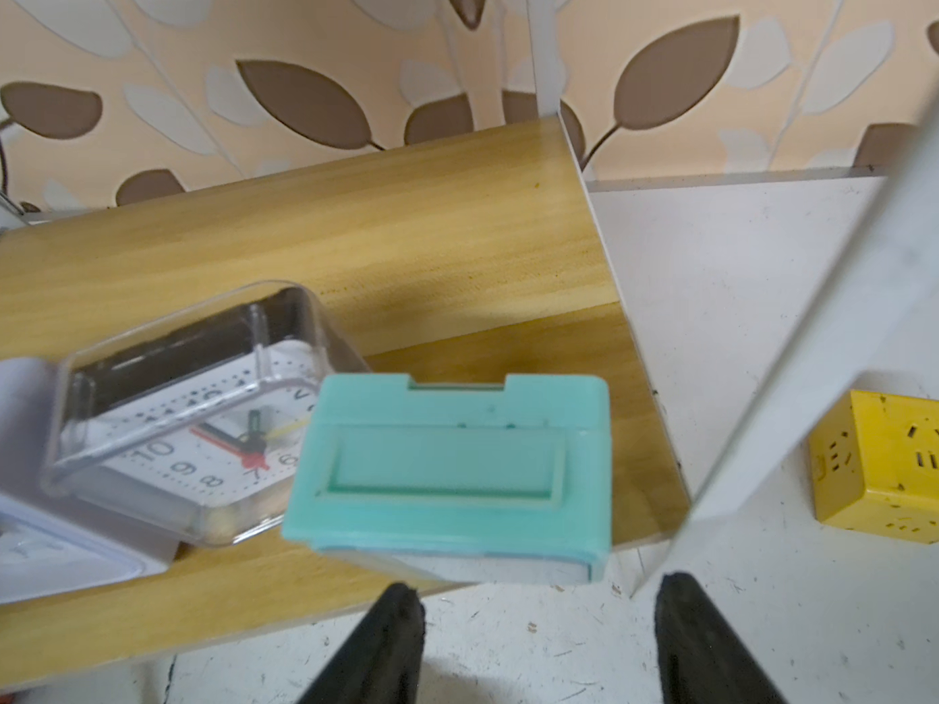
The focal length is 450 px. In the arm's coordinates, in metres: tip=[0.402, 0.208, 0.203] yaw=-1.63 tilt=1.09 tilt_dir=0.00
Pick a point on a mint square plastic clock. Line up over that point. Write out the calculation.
Mint square plastic clock: pixel (448, 472)
Spot straight below the gripper: (570, 664)
Offset right in the picture ≈ -0.014 m
Offset up in the picture ≈ 0.017 m
Picture right, in the arm's axes = (cos(yaw), sin(yaw)) = (cos(-1.63), sin(-1.63)) = (-0.059, -0.998)
Picture up, in the arm's axes = (-sin(yaw), cos(yaw)) = (0.998, -0.059)
Move = offset right · picture right + offset up · picture up = -0.014 · (-0.059, -0.998) + 0.017 · (0.998, -0.059) = (0.018, 0.013) m
Goal = tip + move = (0.402, 0.208) + (0.018, 0.013) = (0.420, 0.221) m
Distance to move = √(0.018² + 0.013²) = 0.022 m
Lined up to begin with (within 0.02 m)? 0.022 ≥ 0.02, so no
